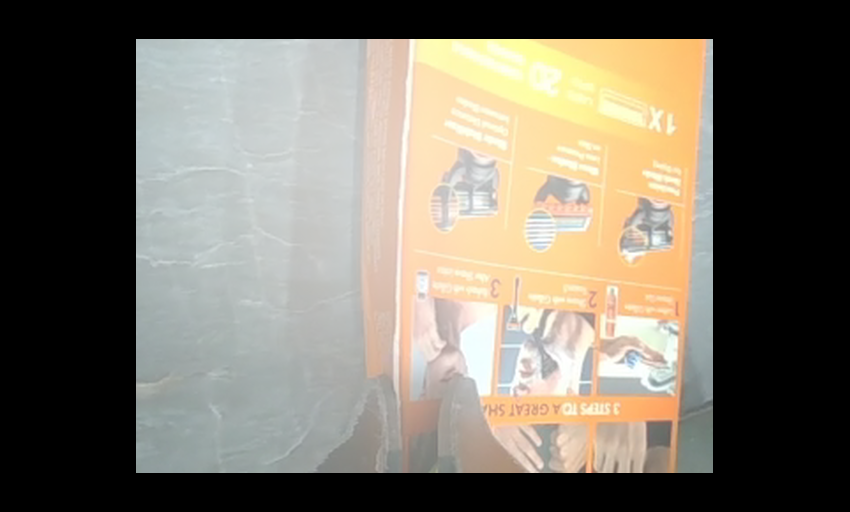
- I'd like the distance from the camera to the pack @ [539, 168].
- roughly 16.2 centimeters
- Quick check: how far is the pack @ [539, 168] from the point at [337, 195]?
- roughly 4.7 centimeters
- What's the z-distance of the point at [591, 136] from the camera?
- roughly 17.2 centimeters
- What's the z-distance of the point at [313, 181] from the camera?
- roughly 16.2 centimeters
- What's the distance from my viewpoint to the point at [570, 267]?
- roughly 16.8 centimeters
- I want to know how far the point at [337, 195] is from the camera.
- roughly 16.5 centimeters
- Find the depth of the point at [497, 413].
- roughly 15.5 centimeters
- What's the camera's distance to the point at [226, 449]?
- roughly 14.9 centimeters
